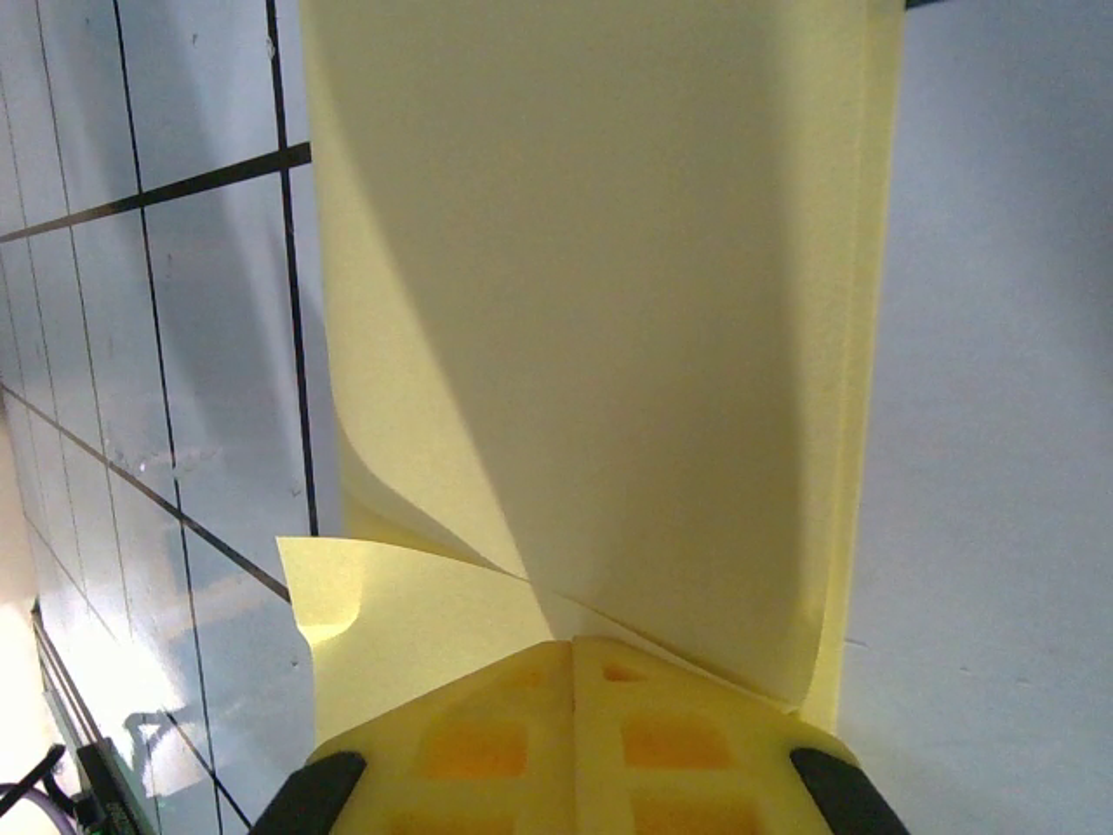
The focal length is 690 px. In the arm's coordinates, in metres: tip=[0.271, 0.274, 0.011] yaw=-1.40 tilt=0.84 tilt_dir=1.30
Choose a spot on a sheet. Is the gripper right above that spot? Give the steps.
Sheet: at (609, 313)
Where the gripper would land: (588, 669)
Offset right in the picture ≈ 0.006 m
Offset up in the picture ≈ 0.049 m
Picture right, in the arm's axes = (cos(yaw), sin(yaw)) = (cos(-1.40), sin(-1.40)) = (0.170, -0.985)
Picture up, in the arm's axes = (-sin(yaw), cos(yaw)) = (0.985, 0.170)
Move = offset right * picture right + offset up * picture up = 0.006 * (0.170, -0.985) + 0.049 * (0.985, 0.170) = (0.049, 0.002) m
New position = tip + move = (0.271, 0.274) + (0.049, 0.002) = (0.320, 0.276) m
Length of the move = sqrt(0.049^2 + 0.002^2) = 0.049 m
Lined up (within 0.02 m)? 0.049 >= 0.02, so no
